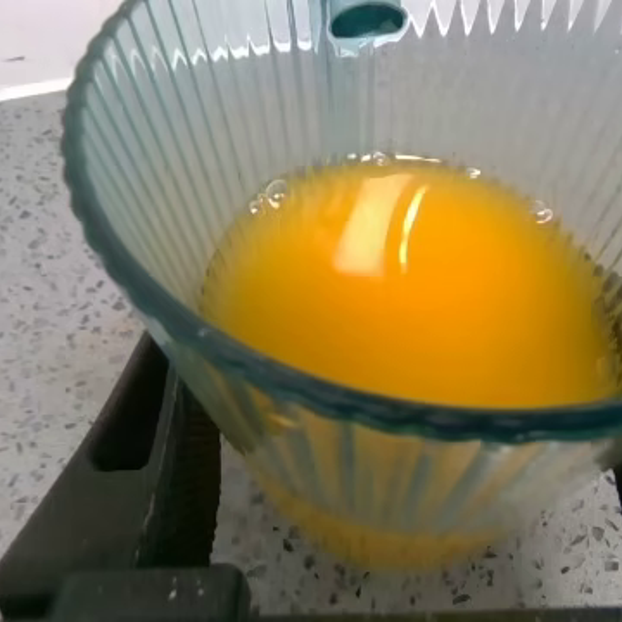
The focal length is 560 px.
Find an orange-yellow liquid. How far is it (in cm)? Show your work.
Location: (394, 282)
Opposite edges: (222, 244), (601, 315)
Apparent size = sqrt((601 - 222)^2 + (315 - 244)^2) = 386 px
Physical size: about 7.9 cm
Distance from the camera = focal length * physical size / apparent size = 560 * 7.9 / 386 = 11.5 cm
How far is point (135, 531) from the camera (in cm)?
6.8
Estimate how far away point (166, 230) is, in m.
0.093
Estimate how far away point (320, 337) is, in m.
0.111
